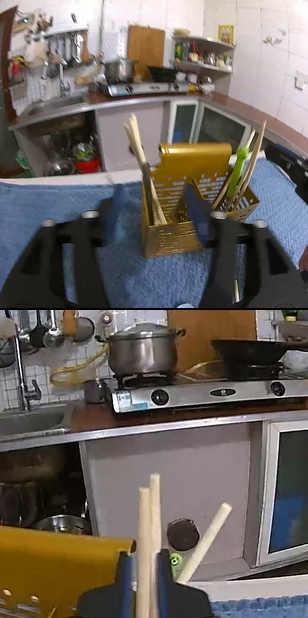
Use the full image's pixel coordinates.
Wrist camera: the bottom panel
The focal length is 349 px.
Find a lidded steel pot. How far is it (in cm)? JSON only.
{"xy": [143, 347], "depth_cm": 110.3}
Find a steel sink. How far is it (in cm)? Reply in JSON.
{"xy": [5, 426], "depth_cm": 114.2}
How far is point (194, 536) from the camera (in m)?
1.240
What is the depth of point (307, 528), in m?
1.272
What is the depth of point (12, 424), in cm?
115.2
